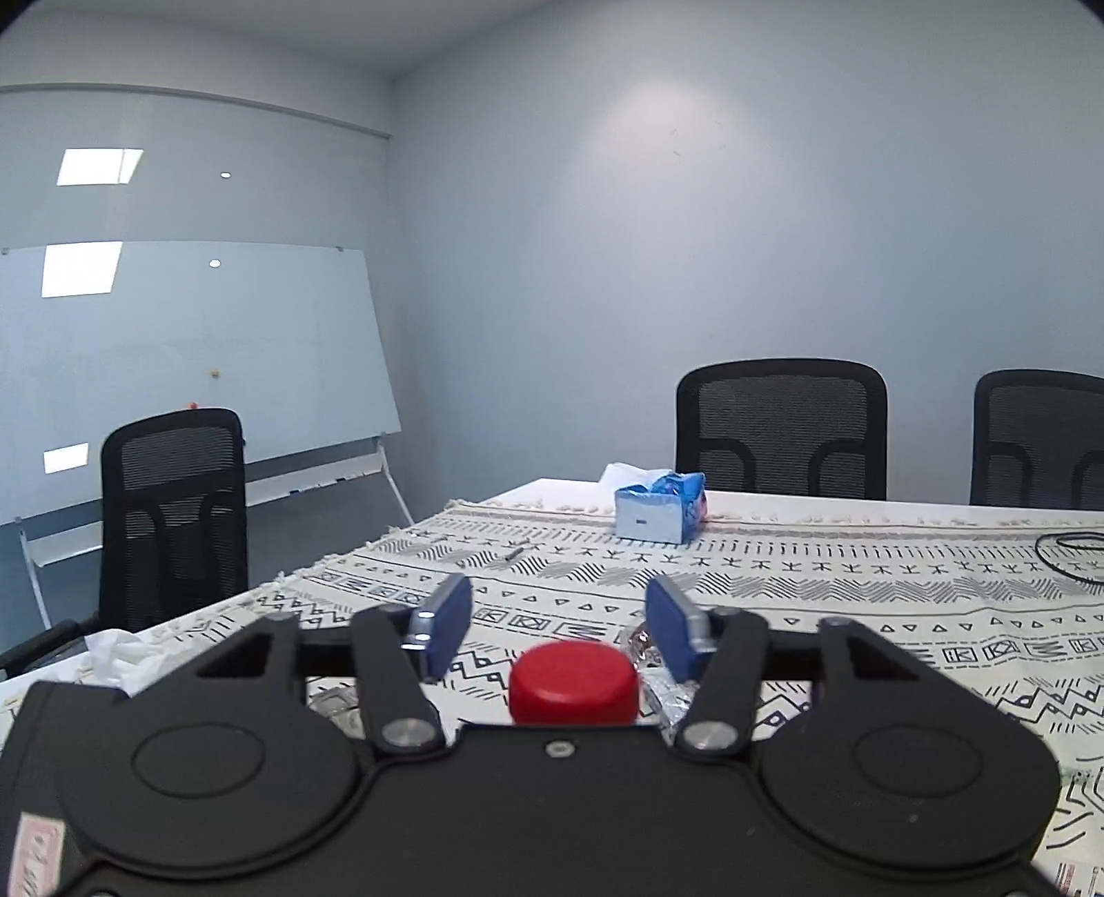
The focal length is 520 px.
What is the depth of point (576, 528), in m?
0.821
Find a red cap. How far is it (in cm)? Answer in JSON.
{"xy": [561, 683], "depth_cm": 10.8}
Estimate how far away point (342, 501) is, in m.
2.167
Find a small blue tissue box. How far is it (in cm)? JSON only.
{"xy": [668, 509], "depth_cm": 71.4}
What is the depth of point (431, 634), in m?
0.094
